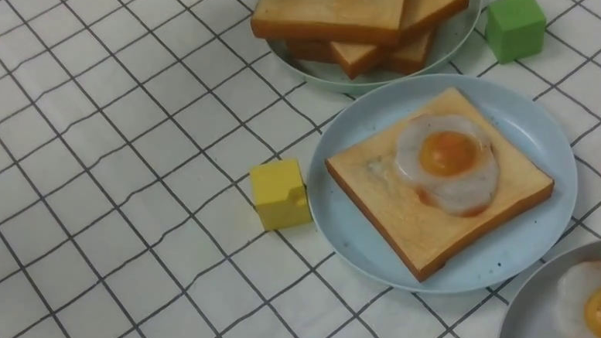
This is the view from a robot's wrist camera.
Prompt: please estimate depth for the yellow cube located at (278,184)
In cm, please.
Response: ~48.7 cm

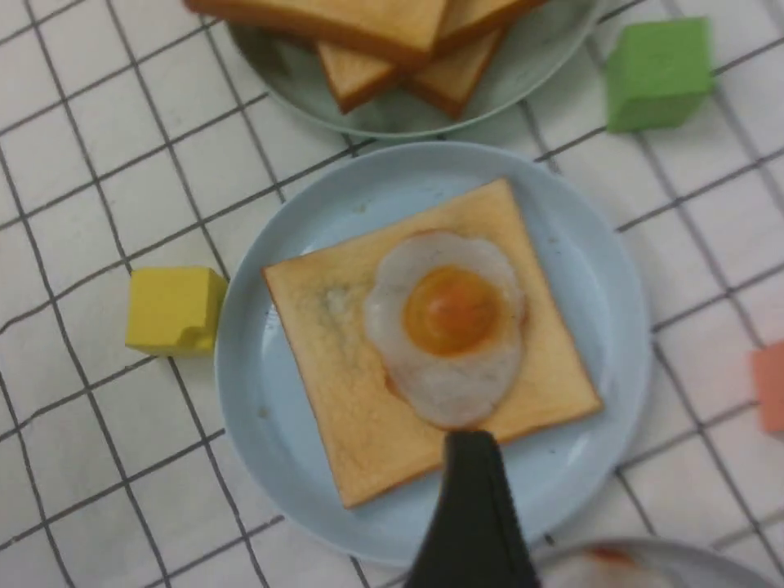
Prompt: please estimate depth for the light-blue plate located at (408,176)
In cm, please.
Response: ~34.6 cm

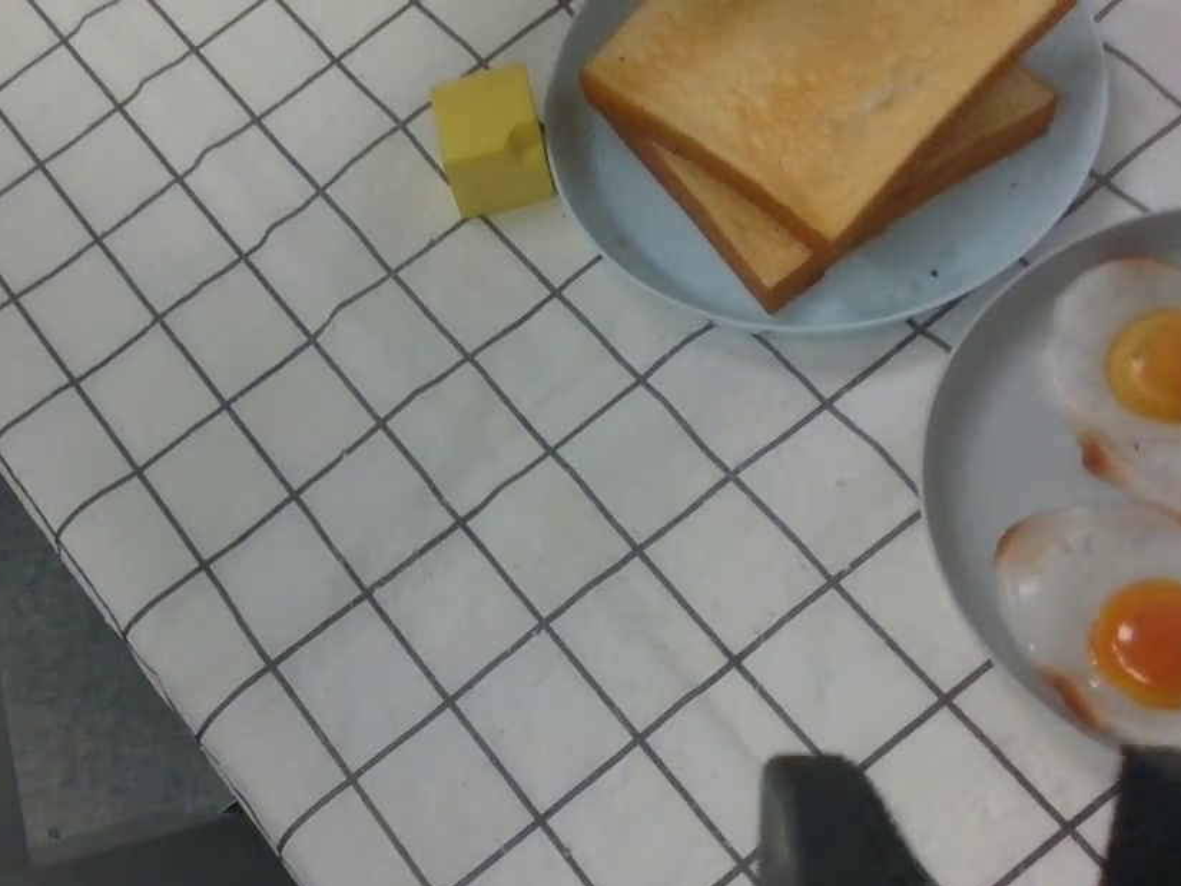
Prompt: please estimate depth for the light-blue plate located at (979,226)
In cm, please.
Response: ~44.0 cm

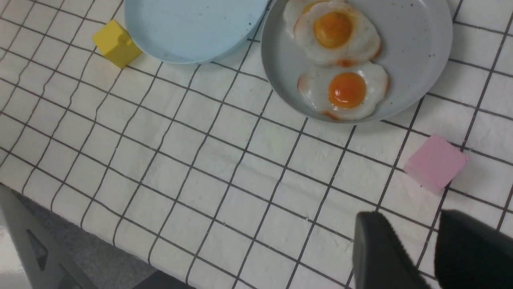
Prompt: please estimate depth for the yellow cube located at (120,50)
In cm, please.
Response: ~42.6 cm

